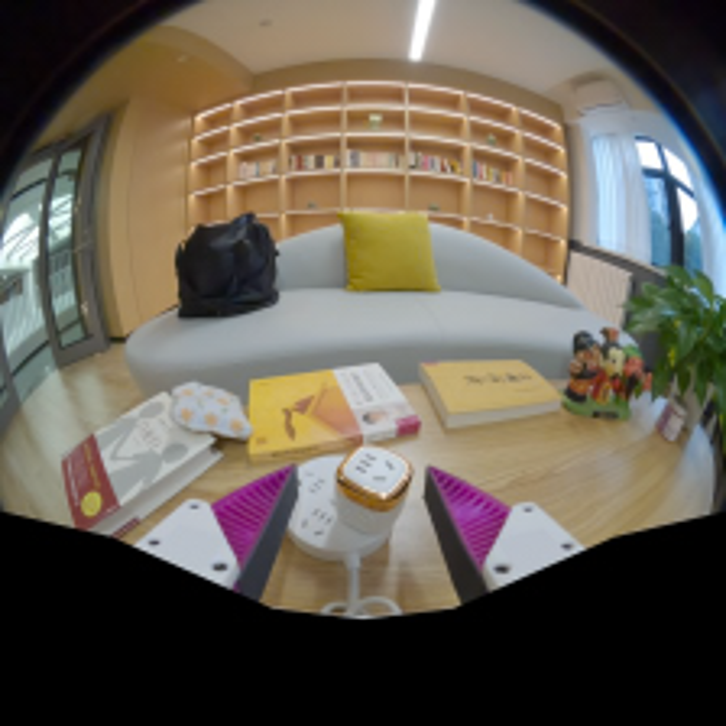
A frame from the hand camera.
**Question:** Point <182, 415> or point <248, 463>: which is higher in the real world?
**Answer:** point <182, 415>

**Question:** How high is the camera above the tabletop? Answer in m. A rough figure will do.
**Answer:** 0.23 metres

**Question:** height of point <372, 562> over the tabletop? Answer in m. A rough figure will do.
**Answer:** 0.00 metres

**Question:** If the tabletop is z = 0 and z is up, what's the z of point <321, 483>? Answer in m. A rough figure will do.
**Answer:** 0.03 metres

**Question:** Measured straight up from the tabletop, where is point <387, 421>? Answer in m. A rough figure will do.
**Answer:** 0.02 metres

